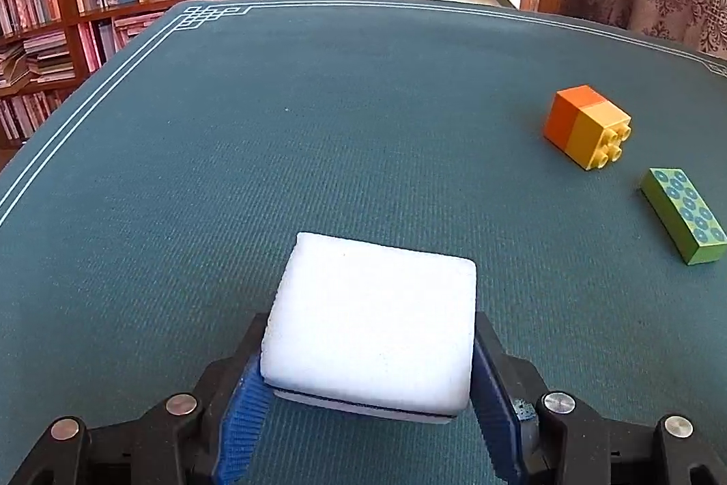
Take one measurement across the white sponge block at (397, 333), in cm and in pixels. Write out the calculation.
True span ≈ 5.2 cm
Edges: (270, 313), (474, 346)
Span in the image = √((474 - 270)² + (346 - 313)²) = 207 px
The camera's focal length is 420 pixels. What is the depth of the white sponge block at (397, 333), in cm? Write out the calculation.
Distance from the camera = focal length · true span / span in the image = 420 · 5.2 / 207 = 10.6 cm
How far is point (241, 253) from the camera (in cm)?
17.6
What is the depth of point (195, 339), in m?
0.146
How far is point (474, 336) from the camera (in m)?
0.103
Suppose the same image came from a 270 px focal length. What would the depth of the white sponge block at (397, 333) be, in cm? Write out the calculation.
Distance from the camera = focal length · true span / span in the image = 270 · 5.2 / 207 = 6.8 cm
